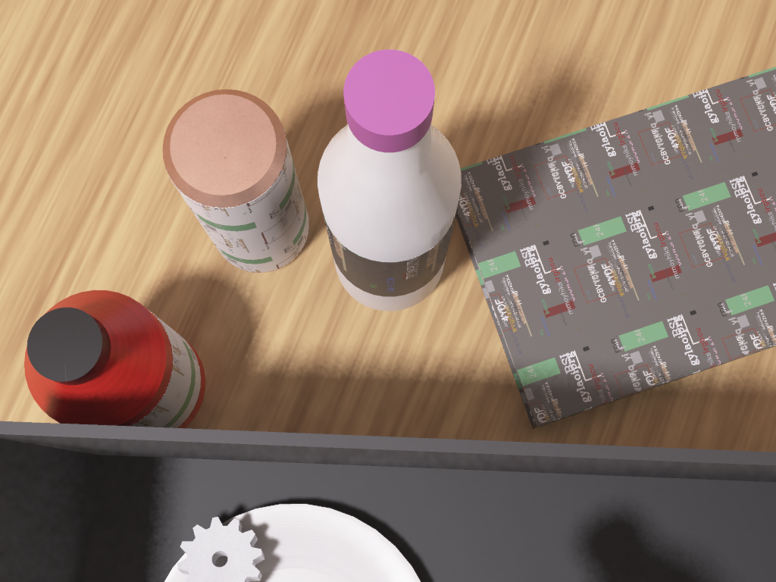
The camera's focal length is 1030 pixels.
How far does the can @ (238, 178) lie from the point of view of this shot?
(A) 43 cm (B) 78 cm
Answer:
(A) 43 cm
What's the camera depth reading for the bottle @ (112, 364)?
(A) 23 cm (B) 43 cm
Answer:
(B) 43 cm
please estimate depth for the gear @ (219, 547)
(A) 50 cm (B) 108 cm
Answer:
(A) 50 cm
Based on this photo, what's the distance between the spot at (182, 480) and the bottle @ (112, 364)?
(A) 13 cm (B) 28 cm
Answer:
(A) 13 cm
Depth to the spot at (61, 139), please.
(A) 58 cm (B) 28 cm (C) 118 cm (D) 242 cm
Answer:
(A) 58 cm
distance camera the spot at (318, 237)
(A) 57 cm (B) 27 cm
Answer:
(A) 57 cm
Compared with the spot at (400, 581), is the spot at (0, 580) closer to the camera?
(A) No (B) Yes
Answer:
(B) Yes
Can you tell how far the spot at (402, 577) is from the camera?
(A) 102 cm (B) 201 cm (C) 397 cm (D) 51 cm
Answer:
(D) 51 cm
